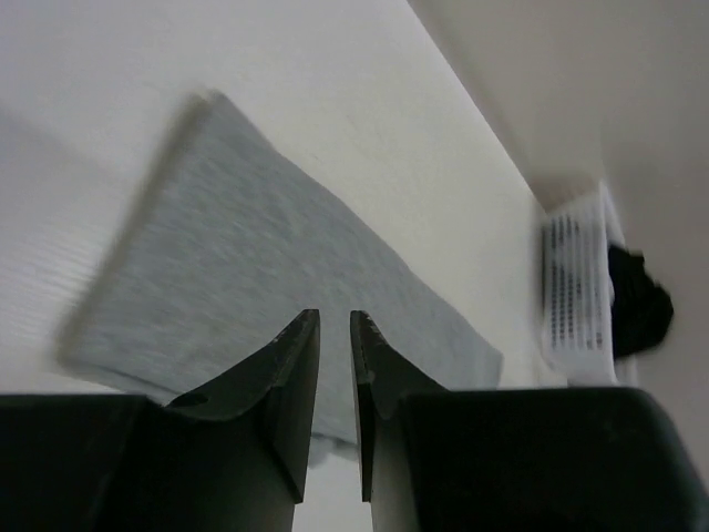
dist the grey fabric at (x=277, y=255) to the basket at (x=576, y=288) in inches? 22.7
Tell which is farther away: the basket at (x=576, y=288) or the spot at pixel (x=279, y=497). basket at (x=576, y=288)
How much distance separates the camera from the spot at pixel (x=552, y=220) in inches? 30.8
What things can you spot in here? Grey cloth, white basket, black item, gripper fingers
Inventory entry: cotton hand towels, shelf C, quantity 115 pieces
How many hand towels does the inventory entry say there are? 115 pieces
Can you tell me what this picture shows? A dark two-fingered gripper is held over a grey cloth lying on a pale surface, with a white basket off to the right.
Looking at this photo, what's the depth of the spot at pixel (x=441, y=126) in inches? 19.7
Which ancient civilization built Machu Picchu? The Inca
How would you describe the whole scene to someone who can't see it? A piece of grey cloth lies spread out on a pale, plain surface, seen from above past two dark gripper fingers. On the right, a white basket with slotted sides has something black in it. The lighting is dim and the view is slightly blurry.
